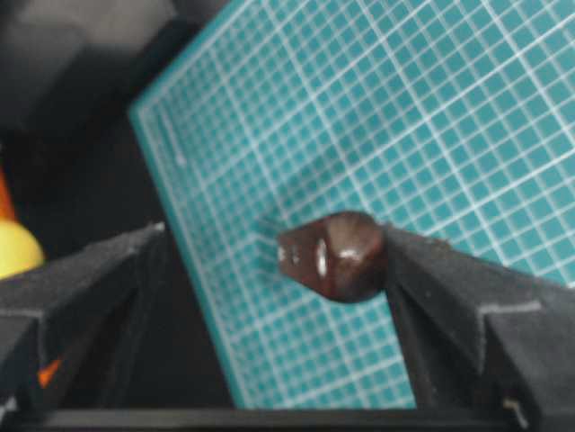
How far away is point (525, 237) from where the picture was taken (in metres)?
0.257

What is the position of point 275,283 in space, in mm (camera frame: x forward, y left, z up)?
(347, 1, -43)

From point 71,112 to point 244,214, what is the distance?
0.590 feet

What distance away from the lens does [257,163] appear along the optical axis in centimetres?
35.5

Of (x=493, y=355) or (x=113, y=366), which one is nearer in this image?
(x=493, y=355)

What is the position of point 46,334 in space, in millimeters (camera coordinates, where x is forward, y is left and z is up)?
(83, 34, -18)

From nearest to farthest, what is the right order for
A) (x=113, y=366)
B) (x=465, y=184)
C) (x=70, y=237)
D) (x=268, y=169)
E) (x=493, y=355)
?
(x=493, y=355) < (x=113, y=366) < (x=465, y=184) < (x=268, y=169) < (x=70, y=237)

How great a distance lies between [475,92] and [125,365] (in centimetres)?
21.0

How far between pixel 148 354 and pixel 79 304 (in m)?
0.348

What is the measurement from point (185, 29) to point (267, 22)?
2.65 inches

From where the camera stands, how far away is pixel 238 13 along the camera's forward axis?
36.4cm

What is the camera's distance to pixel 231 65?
0.368 meters

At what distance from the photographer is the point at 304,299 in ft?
1.095

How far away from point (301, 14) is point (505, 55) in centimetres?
12.3

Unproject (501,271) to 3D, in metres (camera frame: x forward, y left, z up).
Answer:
(0.101, -0.040, -0.010)

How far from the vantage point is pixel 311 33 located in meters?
0.329

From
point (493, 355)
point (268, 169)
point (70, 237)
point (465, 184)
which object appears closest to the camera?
point (493, 355)

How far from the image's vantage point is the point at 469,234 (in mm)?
273

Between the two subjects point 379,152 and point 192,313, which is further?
point 192,313

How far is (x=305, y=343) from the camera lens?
334 mm

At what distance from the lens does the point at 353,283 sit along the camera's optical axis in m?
0.133

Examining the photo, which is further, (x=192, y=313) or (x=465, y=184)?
(x=192, y=313)

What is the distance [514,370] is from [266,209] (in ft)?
0.929
